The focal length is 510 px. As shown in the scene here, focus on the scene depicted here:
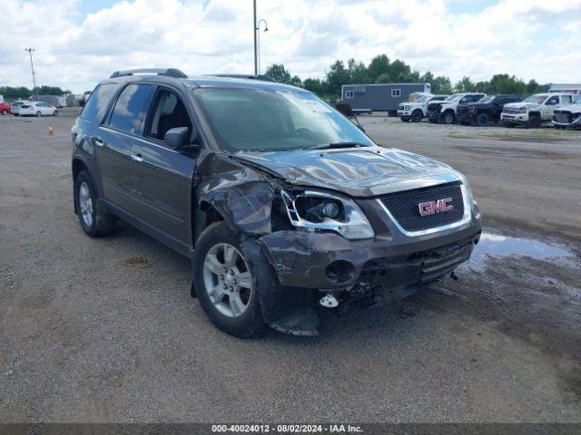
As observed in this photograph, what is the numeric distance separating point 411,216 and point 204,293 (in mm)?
1637

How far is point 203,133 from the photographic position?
4.07m

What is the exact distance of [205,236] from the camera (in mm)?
3730

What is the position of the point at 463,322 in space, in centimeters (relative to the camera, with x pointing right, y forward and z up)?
(133, 393, -81)

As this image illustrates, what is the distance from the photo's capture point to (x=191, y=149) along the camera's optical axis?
13.3 feet

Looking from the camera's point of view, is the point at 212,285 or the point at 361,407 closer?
the point at 361,407

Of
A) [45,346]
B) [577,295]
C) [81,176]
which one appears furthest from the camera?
[81,176]

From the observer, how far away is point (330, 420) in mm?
2779

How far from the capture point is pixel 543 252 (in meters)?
5.62

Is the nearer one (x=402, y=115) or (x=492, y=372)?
(x=492, y=372)

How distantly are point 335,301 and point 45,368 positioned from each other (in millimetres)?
1907

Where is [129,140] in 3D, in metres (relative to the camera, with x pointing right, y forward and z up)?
(-1.57, 4.98, 0.75)

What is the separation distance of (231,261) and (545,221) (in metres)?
5.09

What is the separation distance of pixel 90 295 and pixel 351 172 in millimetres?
2538

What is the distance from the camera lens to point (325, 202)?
10.7ft

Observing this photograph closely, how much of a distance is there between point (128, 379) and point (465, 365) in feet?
7.06

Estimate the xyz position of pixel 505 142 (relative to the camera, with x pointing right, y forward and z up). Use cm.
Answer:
(796, 1891, 278)

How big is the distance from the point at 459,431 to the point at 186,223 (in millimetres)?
2513

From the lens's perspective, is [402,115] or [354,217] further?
[402,115]

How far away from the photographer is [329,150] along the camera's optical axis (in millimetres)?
4133

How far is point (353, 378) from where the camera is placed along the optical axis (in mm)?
3184

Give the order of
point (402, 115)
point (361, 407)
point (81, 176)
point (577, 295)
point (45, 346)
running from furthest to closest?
point (402, 115), point (81, 176), point (577, 295), point (45, 346), point (361, 407)

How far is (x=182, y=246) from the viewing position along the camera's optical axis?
4.29m
